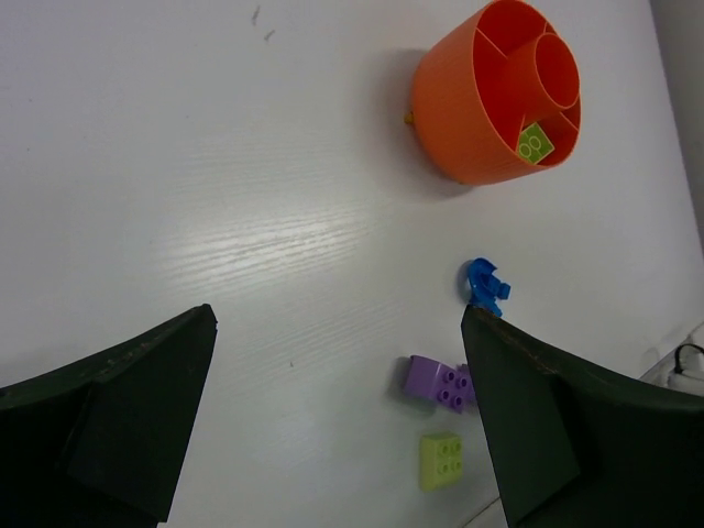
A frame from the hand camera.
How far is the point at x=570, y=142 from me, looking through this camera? Its depth is about 40 centimeters.
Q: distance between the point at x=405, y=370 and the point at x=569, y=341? roughly 25 centimeters
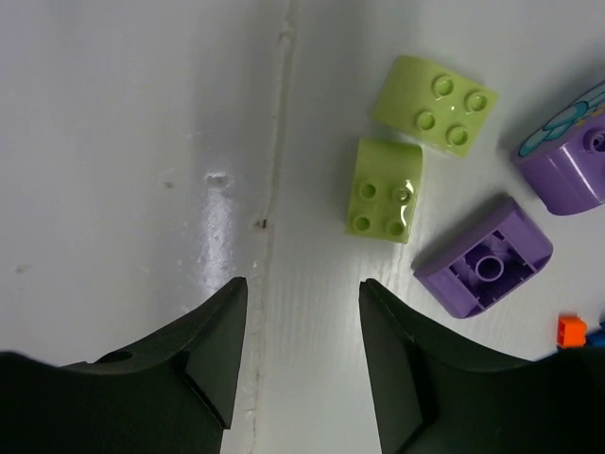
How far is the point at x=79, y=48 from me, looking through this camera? Its depth is about 19 centimeters.
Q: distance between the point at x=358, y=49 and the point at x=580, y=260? roughly 16 centimeters
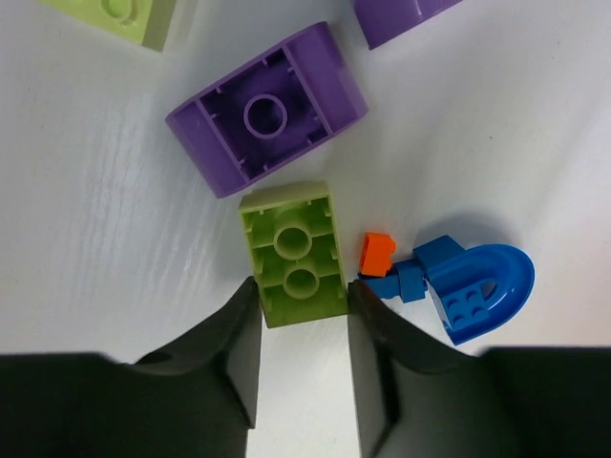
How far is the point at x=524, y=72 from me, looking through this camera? Its depth is about 13 centimeters.
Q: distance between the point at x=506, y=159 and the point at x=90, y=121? roughly 15 centimeters
